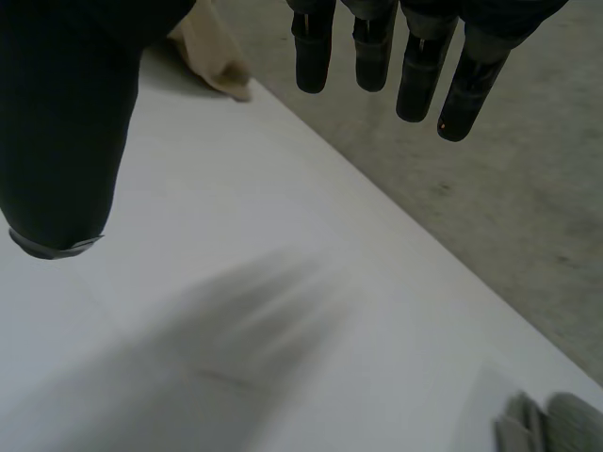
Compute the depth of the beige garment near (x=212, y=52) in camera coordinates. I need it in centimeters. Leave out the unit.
56.5
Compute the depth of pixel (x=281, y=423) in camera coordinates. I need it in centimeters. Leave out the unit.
22.3
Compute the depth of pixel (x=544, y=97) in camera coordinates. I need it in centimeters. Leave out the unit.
53.0
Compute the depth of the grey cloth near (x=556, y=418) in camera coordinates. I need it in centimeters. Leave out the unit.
32.4
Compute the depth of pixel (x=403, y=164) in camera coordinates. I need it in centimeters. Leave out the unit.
65.3
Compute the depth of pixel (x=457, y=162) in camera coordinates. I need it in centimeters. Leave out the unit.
60.7
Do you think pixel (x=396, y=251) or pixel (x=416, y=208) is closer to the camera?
pixel (x=396, y=251)
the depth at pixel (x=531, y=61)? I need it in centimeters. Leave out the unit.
53.0
